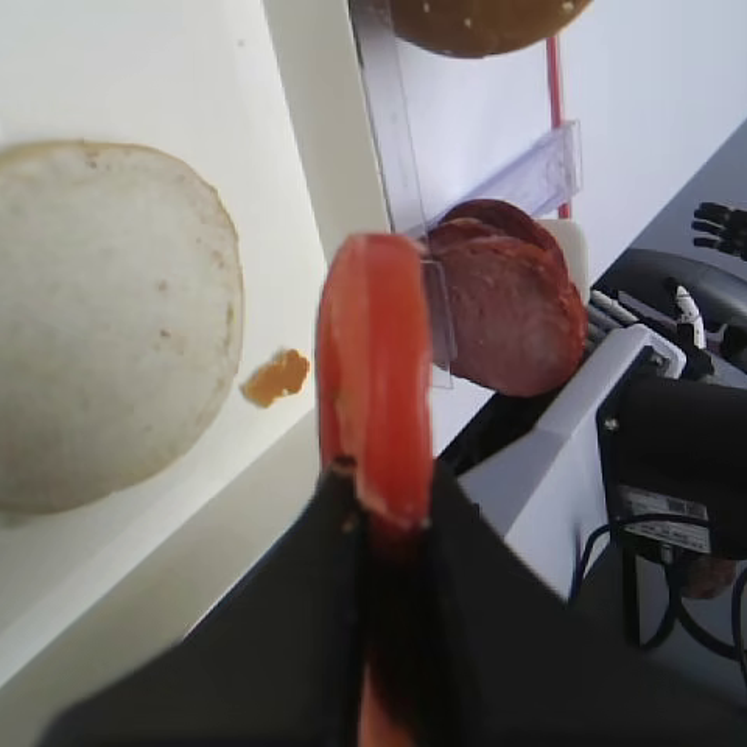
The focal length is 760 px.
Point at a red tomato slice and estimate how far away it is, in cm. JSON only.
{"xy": [374, 335], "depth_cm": 9.4}
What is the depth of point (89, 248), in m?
0.171
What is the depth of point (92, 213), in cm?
17.1
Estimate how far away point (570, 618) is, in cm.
7.3
